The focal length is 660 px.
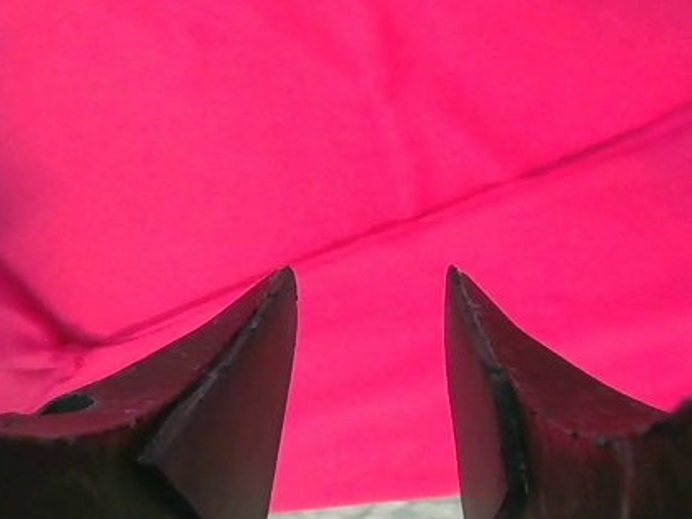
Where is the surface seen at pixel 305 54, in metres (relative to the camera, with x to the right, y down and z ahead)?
(-0.017, -0.084, 0.263)

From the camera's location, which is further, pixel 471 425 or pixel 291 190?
pixel 291 190

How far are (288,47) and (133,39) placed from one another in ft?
0.247

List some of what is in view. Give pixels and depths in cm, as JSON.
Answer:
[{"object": "cloth", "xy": [511, 59], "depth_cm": 23.5}]

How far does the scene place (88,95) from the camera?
1.007ft

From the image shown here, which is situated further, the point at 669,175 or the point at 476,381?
the point at 669,175

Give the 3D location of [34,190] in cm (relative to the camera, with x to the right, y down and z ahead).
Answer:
(-15.7, -3.5, 33.7)

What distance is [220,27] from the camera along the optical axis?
272 mm

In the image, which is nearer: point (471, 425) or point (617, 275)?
point (471, 425)

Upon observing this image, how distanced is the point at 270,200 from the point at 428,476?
144 millimetres

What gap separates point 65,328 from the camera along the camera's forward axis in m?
0.359

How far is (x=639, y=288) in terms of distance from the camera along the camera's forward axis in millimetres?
246

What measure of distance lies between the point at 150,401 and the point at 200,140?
0.229 m

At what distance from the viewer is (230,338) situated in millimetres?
104

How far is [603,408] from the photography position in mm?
73

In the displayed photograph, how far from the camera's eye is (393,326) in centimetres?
28.9

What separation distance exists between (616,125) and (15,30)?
0.895 feet

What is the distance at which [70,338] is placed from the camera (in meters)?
0.360
